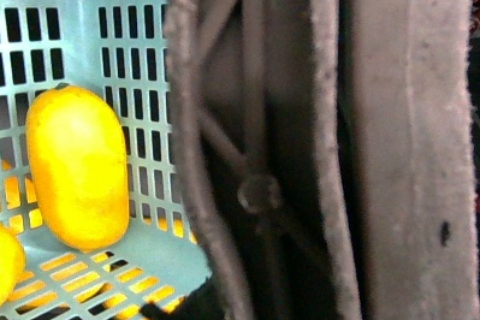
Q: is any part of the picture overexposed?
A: yes, the yellow areas look very bright and blown out, with little surface detail.
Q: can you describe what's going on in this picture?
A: a pale blue-green plastic basket with slotted sides holds a smooth, oblong yellow item, with part of another at the left edge. a big, worn grey-brown structure with ribs fills much of the right side, very close to the camera.
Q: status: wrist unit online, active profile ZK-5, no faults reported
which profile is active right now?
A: the active profile is ZK-5.
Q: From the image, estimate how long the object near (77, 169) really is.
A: 10.7 centimetres.
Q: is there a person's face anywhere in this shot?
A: no, there's no face in view.
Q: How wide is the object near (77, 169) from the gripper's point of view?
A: 5.8 centimetres.
